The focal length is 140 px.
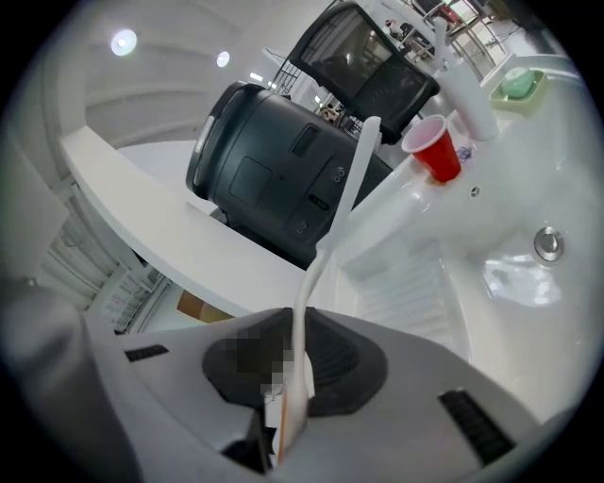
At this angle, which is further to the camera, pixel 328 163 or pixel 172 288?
pixel 172 288

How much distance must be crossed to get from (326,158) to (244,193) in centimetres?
31.9

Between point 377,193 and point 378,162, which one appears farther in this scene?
point 378,162

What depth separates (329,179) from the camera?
18.45 inches

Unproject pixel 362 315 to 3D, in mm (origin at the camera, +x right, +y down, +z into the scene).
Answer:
(111, 140, 231)

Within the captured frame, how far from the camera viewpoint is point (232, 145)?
417 millimetres

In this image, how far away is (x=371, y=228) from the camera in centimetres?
27.1

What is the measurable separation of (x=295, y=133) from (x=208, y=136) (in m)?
0.294

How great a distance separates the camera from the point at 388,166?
50.6 cm

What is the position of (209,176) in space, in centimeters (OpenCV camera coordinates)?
(-36.0, -24.2, 47.0)

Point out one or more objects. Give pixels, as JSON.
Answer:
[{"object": "blade", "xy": [356, 180]}]

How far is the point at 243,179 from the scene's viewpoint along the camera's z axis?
1.552 ft

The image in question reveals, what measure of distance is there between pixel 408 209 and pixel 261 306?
1.473 feet

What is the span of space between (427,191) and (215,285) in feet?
1.775

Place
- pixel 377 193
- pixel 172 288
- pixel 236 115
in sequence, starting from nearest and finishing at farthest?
1. pixel 377 193
2. pixel 236 115
3. pixel 172 288

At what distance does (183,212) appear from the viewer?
431 millimetres

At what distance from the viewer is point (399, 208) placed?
0.739 ft

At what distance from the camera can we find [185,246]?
0.378 m
